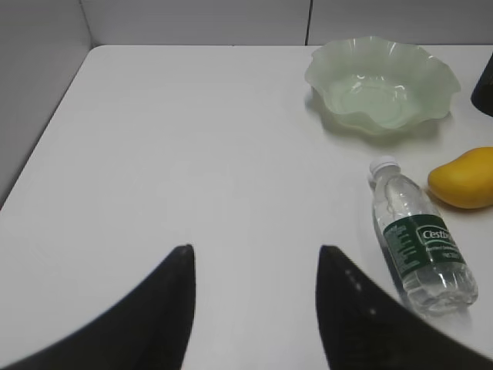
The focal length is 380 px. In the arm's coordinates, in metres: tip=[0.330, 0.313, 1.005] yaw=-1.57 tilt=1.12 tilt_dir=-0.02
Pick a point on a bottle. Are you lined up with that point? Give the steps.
Bottle: at (439, 283)
Where the gripper would land if lowered vertically: below the image
Offset right in the image ≈ 0.171 m
Offset up in the image ≈ 0.100 m
Image right, in the arm's axes = (cos(yaw), sin(yaw)) = (cos(-1.57), sin(-1.57)) = (0.001, -1.000)
Image up, in the arm's axes = (-sin(yaw), cos(yaw)) = (1.000, 0.001)
Move = offset right × image right + offset up × image up = 0.171 × (0.001, -1.000) + 0.100 × (1.000, 0.001) = (0.100, -0.171) m
New position = tip + move = (0.330, 0.313) + (0.100, -0.171) = (0.430, 0.142) m
Length of the move = √(0.100² + (-0.171)²) = 0.198 m
Lined up (within 0.02 m)? 0.198 ≥ 0.02, so no
